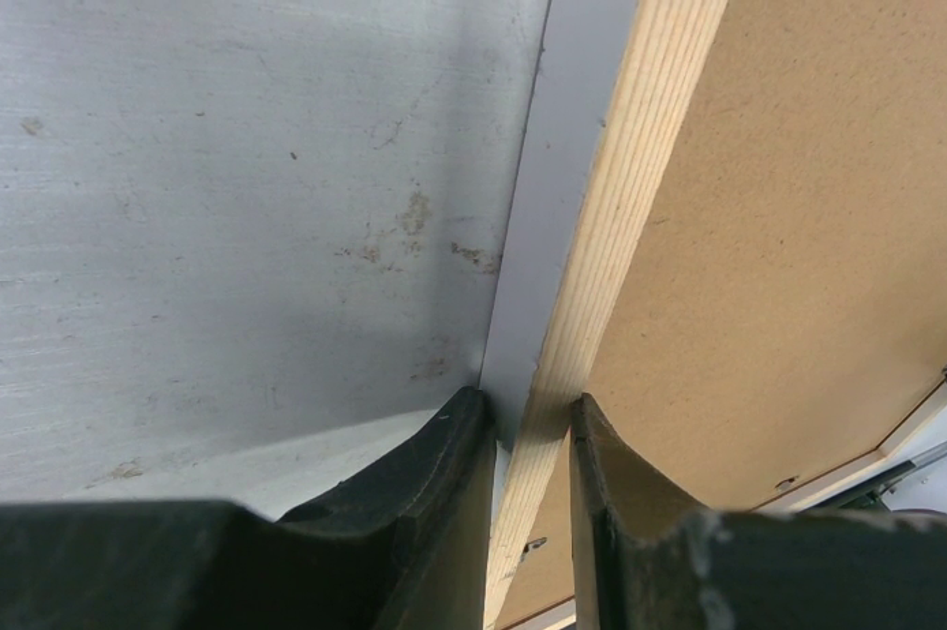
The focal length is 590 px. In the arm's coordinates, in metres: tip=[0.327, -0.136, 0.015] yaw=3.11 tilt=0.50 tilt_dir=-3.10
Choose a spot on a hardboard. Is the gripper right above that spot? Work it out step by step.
Hardboard: pixel (899, 169)
Spot straight below the gripper: (529, 401)
Gap right in the image ≈ 0.115 m
Gap up in the image ≈ 0.033 m
Image right, in the arm's axes = (cos(yaw), sin(yaw)) = (cos(3.11), sin(3.11)) = (-1.000, 0.032)
Image up, in the arm's axes = (-sin(yaw), cos(yaw)) = (-0.032, -1.000)
Move = gap right * image right + gap up * image up = 0.115 * (-1.000, 0.032) + 0.033 * (-0.032, -1.000) = (-0.116, -0.029) m
Goal = tip + move = (0.327, -0.136) + (-0.116, -0.029) = (0.211, -0.165) m
Length of the move = sqrt((-0.116)^2 + (-0.029)^2) = 0.120 m
Lined up (within 0.02 m)? 0.120 >= 0.02, so no
